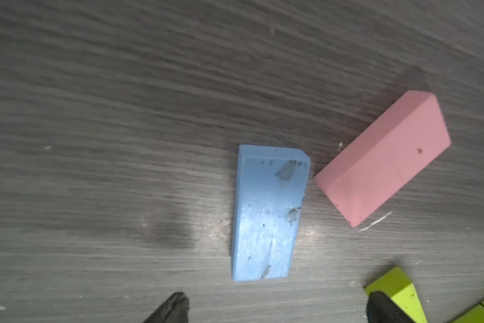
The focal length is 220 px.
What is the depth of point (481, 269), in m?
0.184
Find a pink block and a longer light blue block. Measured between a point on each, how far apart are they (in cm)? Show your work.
Pink block: at (403, 141), depth ≈ 9.2 cm
Longer light blue block: at (273, 170), depth ≈ 8.5 cm
Offset in the image plane ≈ 5.5 cm
Depth offset = 9.2 - 8.5 = 0.7 cm
Straight-line distance = √(offset in the image plane² + depth offset²) = √(5.5² + 0.7²) = 5.5 cm
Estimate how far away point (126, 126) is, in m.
0.082
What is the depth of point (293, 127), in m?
0.097
